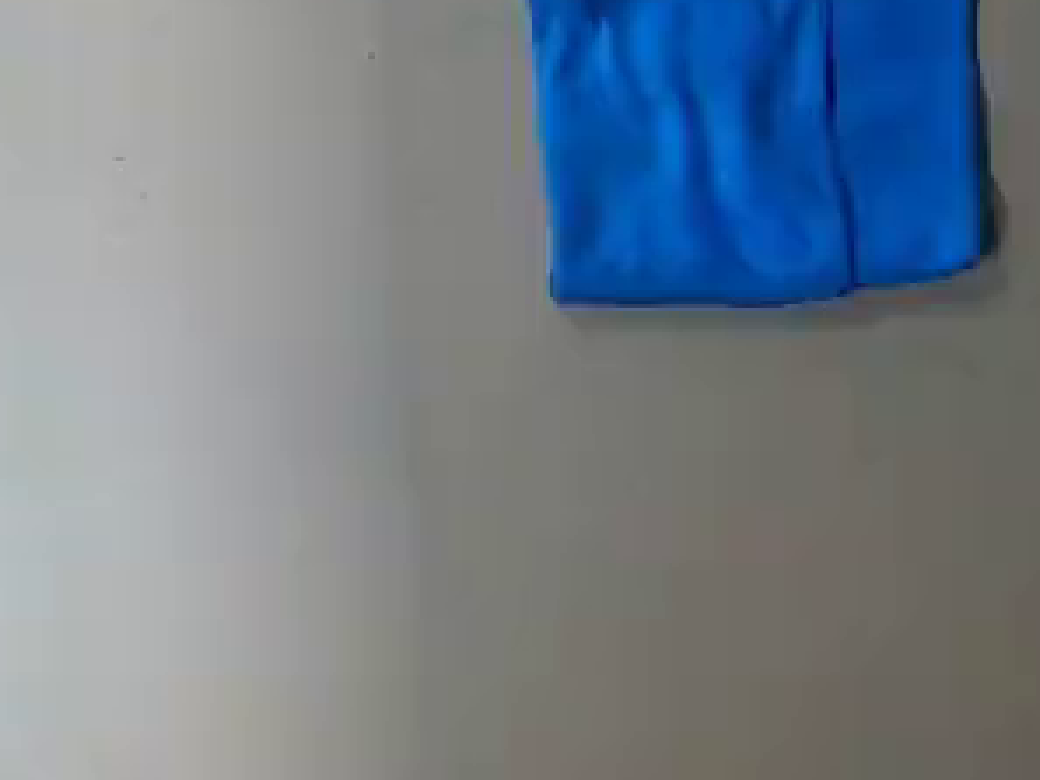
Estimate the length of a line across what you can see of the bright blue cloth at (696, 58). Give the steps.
True size ≈ 17.0 cm
Edge pixels: (538, 70), (974, 37)
Size in the image = √((974 − 538)² + (70 − 37)²) = 437 px
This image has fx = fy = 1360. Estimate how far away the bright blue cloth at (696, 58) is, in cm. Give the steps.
Depth = focal length × true size / size in the image = 1360 × 17.0 / 437 = 52.9 cm
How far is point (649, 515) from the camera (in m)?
0.57
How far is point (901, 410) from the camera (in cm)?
55.6
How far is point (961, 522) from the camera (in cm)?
56.2
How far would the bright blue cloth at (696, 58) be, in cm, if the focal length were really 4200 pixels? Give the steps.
Depth = focal length × true size / size in the image = 4200 × 17.0 / 437 = 163.4 cm
